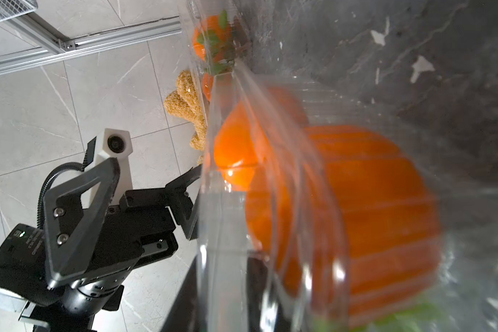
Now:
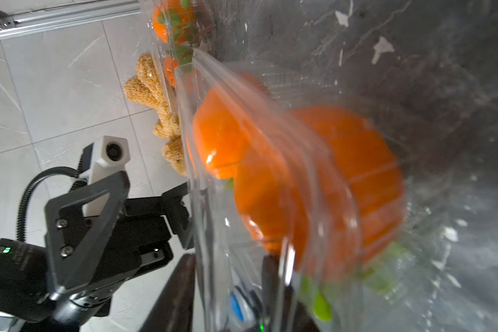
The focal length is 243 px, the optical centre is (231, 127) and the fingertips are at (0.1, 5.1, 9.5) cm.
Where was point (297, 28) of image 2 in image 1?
[332, 46]
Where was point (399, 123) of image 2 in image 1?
[440, 145]
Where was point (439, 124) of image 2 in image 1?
[487, 147]
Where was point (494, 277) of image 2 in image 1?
out of view
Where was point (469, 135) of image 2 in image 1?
out of view
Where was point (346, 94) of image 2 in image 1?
[383, 113]
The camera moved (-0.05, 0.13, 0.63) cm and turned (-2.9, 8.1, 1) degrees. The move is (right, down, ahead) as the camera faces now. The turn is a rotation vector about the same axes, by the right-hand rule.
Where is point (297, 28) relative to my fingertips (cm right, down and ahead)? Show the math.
Match in image 1: (332, 46)
Lens distortion: small
With the camera's turn undone = (332, 46) rotated by (2.9, -8.1, -1) degrees = (294, 35)
Parallax in y = 35 - 28 = 7 px, too small to triangulate
Depth by eye ≈ 14.5 cm
Right of the camera ≈ 4.0 cm
Down from the camera ≈ -5.5 cm
From the fingertips = (right, down, depth) - fingertips = (4.0, -5.5, 14.5) - (0.1, 5.1, 9.5) = (3.9, -10.6, 5.0) cm
Between the fingers? no
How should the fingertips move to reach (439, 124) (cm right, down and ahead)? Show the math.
Match in image 1: (487, 147)
Lens distortion: small
With the camera's turn undone = (487, 147) rotated by (2.9, -8.1, -1) degrees = (423, 129)
Parallax in x = 423 - 439 = -16 px
Pixels from centre = 423 - 231 = 192 px
Depth = (focal length · move right - pixels from centre · move ahead) / parallax = (243 · (-0.05) - 192 · 0.63) / (-16) = (-12.15 - 120.96) / (-16) = -133.11 / (-16) = 8.3 cm
Right of the camera = (x - centre x) · depth / focal length = (439 - 231) · 8.3 / 243 = 7.1 cm
Down from the camera = (y - centre y) · depth / focal length = (124 - 127) · 8.3 / 243 = -0.1 cm
From the fingertips = (right, down, depth) - fingertips = (7.1, -0.1, 8.3) - (0.1, 5.1, 9.5) = (7.0, -5.2, -1.2) cm
Between the fingers? no
